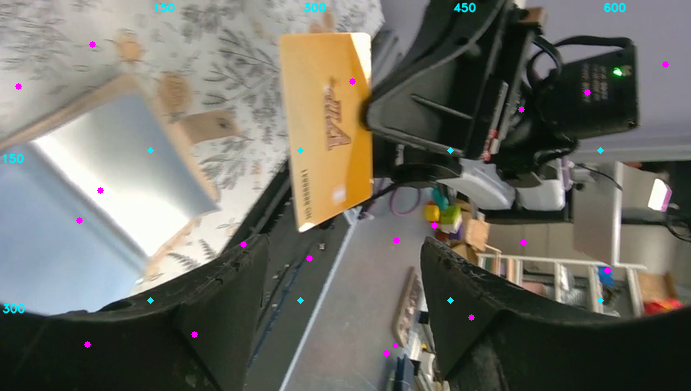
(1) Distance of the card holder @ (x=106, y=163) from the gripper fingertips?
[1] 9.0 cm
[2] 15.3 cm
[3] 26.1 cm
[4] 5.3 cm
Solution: [2] 15.3 cm
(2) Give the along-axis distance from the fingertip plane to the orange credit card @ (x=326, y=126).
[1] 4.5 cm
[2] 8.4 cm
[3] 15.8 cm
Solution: [1] 4.5 cm
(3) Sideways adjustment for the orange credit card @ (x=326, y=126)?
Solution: Left by 0.7 cm
